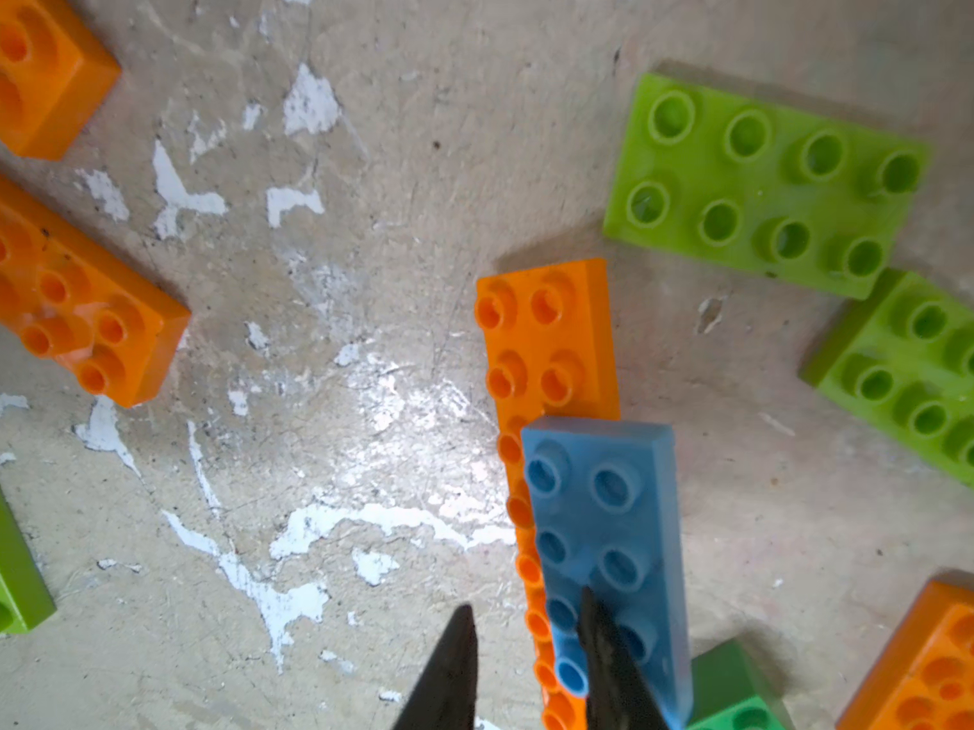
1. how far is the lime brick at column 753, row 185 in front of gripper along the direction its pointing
Estimated 0.040 m.
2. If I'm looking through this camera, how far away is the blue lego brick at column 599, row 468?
Around 0.082 m.
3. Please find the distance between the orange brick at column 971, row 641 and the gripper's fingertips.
About 0.130 m.
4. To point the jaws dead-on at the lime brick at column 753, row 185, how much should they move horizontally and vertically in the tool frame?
It's 0.049 m to the right and 0.082 m up.
